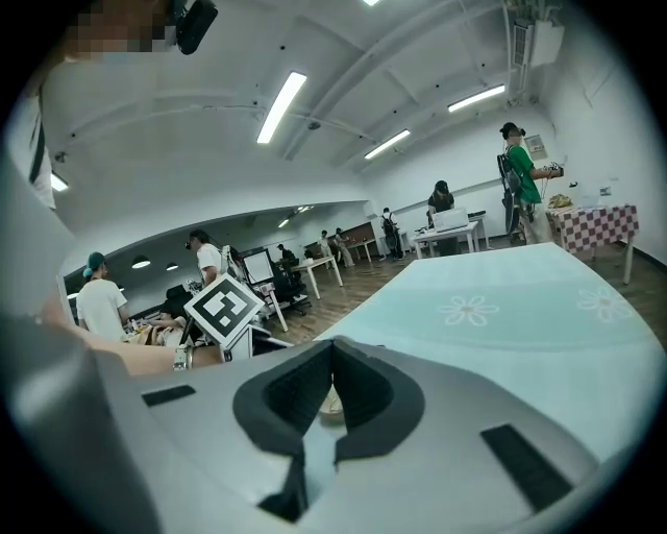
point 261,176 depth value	3.0 metres
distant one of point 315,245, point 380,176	point 315,245
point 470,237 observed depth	1.5 metres
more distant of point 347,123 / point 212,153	point 347,123
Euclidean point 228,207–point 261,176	1.0 metres
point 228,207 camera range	2.6 metres
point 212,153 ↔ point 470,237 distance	4.6 metres
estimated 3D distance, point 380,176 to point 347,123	2.2 metres
